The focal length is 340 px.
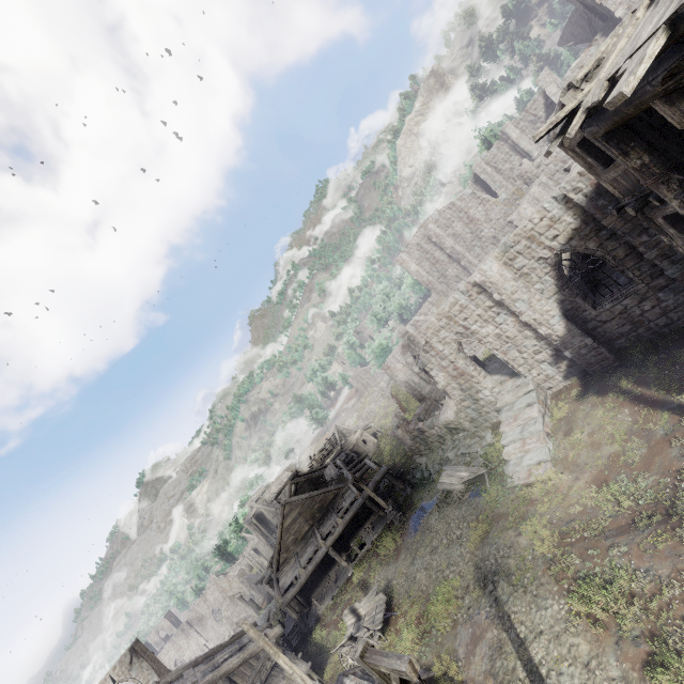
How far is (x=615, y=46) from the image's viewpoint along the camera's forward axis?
21.4 ft

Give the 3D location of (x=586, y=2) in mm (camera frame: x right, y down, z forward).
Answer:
(19637, -27285, 27500)

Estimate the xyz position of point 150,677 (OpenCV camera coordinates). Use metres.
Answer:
(-18.98, 33.16, 33.84)

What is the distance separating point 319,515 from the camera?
27.1 m

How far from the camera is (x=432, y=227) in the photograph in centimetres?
3662

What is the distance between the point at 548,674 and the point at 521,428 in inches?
398

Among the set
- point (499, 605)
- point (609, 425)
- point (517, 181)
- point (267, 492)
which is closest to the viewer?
point (499, 605)

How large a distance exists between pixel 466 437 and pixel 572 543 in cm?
1082

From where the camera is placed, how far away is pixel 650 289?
13664mm

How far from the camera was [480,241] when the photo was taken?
35.2 meters

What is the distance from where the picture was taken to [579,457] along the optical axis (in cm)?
1436

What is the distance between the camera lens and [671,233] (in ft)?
30.3

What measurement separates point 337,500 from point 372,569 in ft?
20.3

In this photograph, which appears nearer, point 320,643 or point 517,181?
point 320,643

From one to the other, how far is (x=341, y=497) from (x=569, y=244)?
897 inches

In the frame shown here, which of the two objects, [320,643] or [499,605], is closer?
[499,605]

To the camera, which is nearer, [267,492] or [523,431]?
[523,431]

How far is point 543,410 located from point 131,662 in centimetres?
4512

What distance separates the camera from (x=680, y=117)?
18.2 ft

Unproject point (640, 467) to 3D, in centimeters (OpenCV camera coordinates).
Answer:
(1044, 439, 1195)

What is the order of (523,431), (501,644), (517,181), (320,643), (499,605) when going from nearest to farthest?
(501,644) → (499,605) → (523,431) → (320,643) → (517,181)

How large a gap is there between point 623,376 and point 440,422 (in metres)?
11.5

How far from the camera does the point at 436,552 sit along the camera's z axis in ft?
57.4
